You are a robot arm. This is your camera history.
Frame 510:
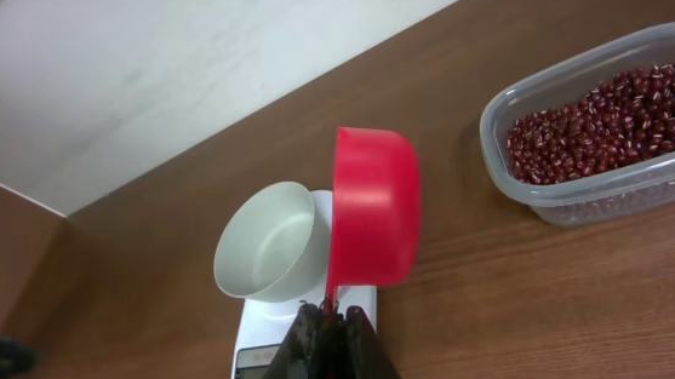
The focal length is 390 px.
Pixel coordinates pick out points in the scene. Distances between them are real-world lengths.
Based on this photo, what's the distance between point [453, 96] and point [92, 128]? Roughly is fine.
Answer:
Between point [453, 96] and point [92, 128], the distance is 0.70m.
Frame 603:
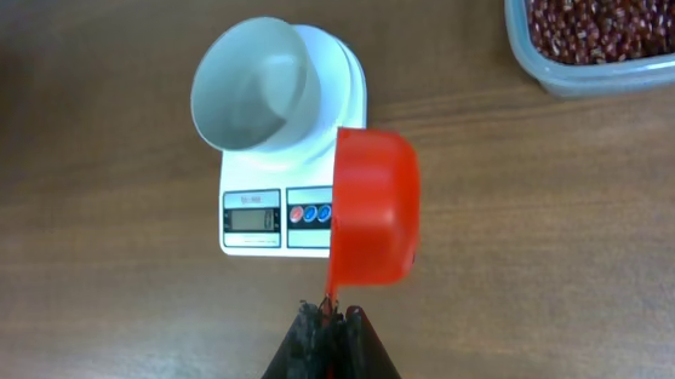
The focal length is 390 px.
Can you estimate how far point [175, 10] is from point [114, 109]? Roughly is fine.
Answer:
Point [114, 109] and point [175, 10] are 0.16m apart.
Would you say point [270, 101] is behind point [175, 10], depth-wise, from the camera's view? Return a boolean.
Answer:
false
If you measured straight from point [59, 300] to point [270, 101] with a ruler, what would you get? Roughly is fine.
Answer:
The vector from point [59, 300] to point [270, 101] has a length of 0.40m.
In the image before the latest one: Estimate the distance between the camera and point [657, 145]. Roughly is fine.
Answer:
Point [657, 145] is at a depth of 0.25m.
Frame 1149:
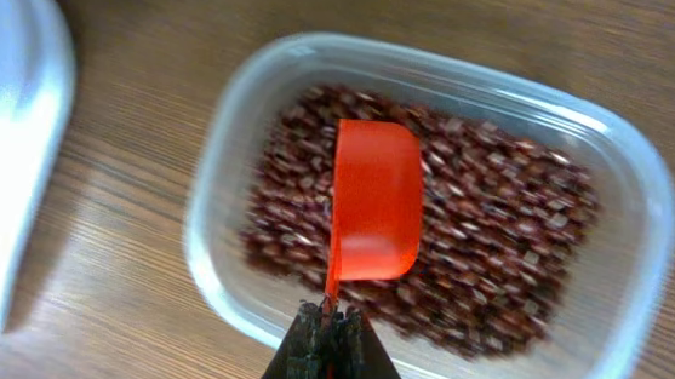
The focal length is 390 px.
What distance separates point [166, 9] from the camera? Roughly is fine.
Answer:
Point [166, 9] is at a depth of 0.23m.
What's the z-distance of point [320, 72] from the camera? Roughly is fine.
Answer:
Point [320, 72] is at a depth of 0.15m.
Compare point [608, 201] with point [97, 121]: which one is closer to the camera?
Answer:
Comparing point [608, 201] with point [97, 121], the nearer to the camera is point [608, 201].
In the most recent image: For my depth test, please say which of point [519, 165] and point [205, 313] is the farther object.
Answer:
When point [519, 165] and point [205, 313] are compared by camera distance, the farther is point [205, 313].
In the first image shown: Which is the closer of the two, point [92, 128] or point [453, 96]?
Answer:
When point [92, 128] and point [453, 96] are compared by distance to the camera, the closer is point [453, 96].
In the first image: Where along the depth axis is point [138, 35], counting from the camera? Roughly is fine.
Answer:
The photo places point [138, 35] at a depth of 0.62m.
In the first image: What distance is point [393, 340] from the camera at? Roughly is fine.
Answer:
Looking through the camera, point [393, 340] is about 0.33m away.
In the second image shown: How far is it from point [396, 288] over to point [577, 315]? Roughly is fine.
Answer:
The 3D distance between point [396, 288] and point [577, 315] comes to 0.13m.
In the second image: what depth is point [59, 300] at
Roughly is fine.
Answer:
Point [59, 300] lies at roughly 0.51m from the camera.
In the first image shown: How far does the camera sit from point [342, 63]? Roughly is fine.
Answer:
In camera coordinates, point [342, 63] has a depth of 0.65m.
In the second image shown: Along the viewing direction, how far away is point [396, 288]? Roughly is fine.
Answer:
The camera is separated from point [396, 288] by 0.33m.
